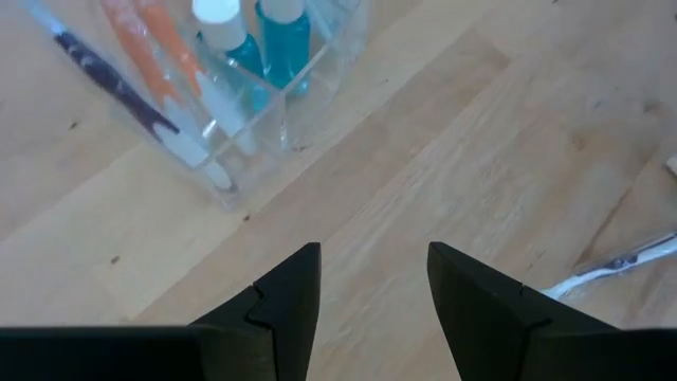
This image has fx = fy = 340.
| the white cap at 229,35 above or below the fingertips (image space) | above |
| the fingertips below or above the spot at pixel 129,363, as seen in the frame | above |
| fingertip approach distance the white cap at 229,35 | 91 mm |
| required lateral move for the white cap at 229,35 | left |
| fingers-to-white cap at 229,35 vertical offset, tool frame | up: 72 mm |
